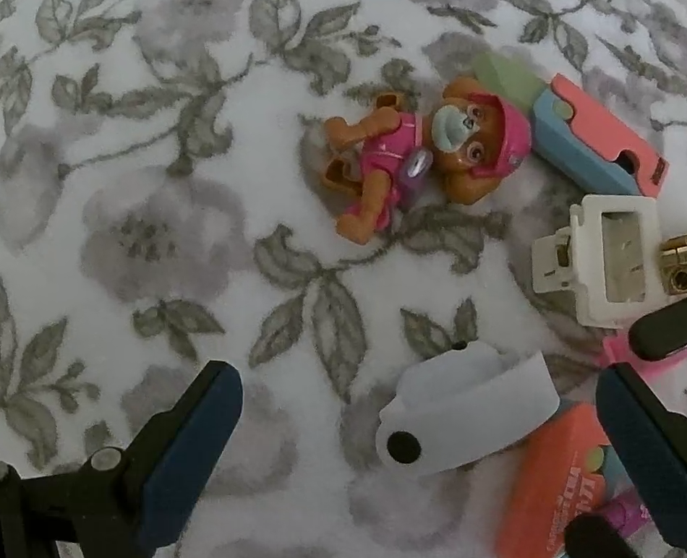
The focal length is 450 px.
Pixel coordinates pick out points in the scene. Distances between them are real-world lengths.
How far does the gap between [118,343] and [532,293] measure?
0.534 feet

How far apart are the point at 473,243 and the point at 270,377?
0.303 feet

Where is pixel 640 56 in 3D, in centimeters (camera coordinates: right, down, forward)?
(17.4, -13.2, 19.7)

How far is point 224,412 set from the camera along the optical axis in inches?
4.25

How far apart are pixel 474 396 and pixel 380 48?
6.27 inches

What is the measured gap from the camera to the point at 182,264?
0.531ft

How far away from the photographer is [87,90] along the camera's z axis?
6.99 inches

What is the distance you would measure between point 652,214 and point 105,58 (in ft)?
0.861

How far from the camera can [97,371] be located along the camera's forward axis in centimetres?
15.1

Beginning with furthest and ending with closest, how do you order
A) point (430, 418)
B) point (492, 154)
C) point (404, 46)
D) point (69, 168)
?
point (404, 46), point (69, 168), point (492, 154), point (430, 418)

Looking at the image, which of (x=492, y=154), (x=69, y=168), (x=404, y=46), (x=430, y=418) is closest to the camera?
(x=430, y=418)

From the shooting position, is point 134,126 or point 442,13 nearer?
point 134,126

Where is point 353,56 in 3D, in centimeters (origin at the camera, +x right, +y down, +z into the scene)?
(0.2, -10.1, 18.6)

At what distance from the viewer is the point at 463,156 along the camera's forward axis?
15.1cm

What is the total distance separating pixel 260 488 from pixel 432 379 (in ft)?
0.240

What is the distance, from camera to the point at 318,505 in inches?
5.69

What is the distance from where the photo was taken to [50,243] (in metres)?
0.161

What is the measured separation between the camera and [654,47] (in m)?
0.200

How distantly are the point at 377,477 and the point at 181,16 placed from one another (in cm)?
22.8

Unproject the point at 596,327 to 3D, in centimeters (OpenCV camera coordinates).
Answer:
(10.4, 2.2, 16.2)

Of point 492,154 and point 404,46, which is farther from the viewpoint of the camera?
point 404,46

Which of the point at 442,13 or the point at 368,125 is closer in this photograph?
the point at 368,125

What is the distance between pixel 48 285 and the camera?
0.157m
